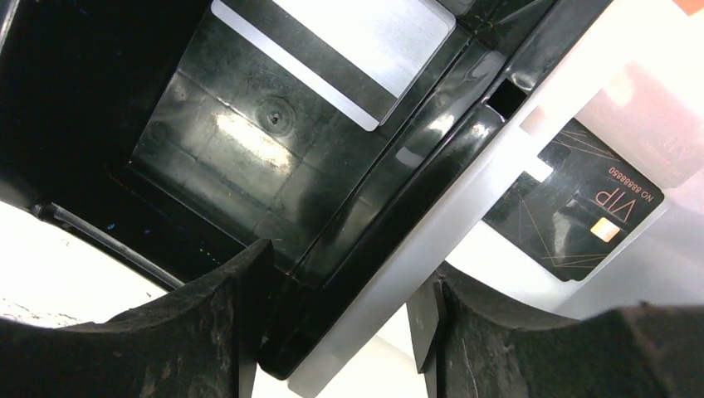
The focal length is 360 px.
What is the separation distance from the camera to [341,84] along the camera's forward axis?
0.529 feet

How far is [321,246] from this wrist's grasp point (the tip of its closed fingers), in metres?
0.032

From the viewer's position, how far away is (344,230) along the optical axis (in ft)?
0.560

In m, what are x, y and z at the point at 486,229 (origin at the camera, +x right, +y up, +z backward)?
(0.065, -0.014, -0.177)

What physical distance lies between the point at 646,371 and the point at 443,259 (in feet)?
0.230

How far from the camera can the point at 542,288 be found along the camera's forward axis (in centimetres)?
18.4

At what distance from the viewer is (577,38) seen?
86mm

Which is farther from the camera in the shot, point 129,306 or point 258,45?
point 129,306

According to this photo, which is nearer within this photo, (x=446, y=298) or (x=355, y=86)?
(x=446, y=298)

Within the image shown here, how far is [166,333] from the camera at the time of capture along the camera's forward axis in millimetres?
61

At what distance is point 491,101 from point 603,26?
0.029 m

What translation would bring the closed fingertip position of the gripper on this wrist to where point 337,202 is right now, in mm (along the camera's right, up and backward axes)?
(-2, 18, -30)

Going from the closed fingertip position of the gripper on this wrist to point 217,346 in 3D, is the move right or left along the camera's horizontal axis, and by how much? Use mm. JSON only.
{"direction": "left", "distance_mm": 25}

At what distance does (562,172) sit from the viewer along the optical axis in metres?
0.166

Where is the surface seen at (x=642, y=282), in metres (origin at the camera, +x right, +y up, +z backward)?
(0.145, -0.041, -0.180)

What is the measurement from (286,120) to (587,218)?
15.1 cm

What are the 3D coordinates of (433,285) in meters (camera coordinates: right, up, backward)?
(0.021, -0.023, -0.096)

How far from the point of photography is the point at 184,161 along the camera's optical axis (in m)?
0.178

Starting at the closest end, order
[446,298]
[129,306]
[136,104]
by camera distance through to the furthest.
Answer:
[446,298] < [136,104] < [129,306]

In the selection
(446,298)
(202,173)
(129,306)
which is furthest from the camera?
(129,306)

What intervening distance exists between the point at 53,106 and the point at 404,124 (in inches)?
5.26

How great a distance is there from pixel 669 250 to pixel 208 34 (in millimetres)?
240

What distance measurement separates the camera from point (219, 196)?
0.183 metres

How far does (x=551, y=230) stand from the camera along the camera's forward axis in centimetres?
17.5

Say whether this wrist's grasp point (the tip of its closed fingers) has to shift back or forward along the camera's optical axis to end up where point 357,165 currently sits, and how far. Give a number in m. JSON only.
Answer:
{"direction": "forward", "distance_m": 0.024}

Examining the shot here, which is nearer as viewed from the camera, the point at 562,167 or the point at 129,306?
the point at 562,167
